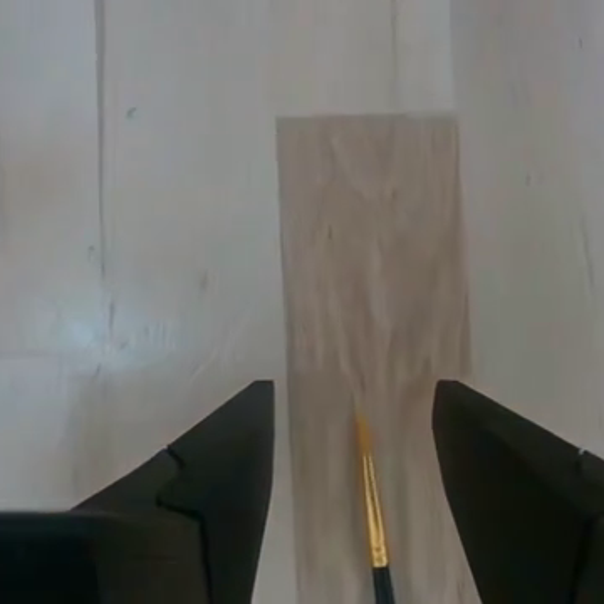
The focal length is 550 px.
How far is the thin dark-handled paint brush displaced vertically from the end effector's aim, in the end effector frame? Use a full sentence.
The tool-frame vertical offset from the gripper line to the thin dark-handled paint brush comes out to 1.6 in down.
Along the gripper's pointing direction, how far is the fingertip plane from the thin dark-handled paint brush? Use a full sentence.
For the fingertips to be even with the thin dark-handled paint brush, the arm must advance 0.3 in.
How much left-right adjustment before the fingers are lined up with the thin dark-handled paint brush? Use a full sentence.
The arm's lateral step to align the jaws with the thin dark-handled paint brush is 0.2 in to the right.
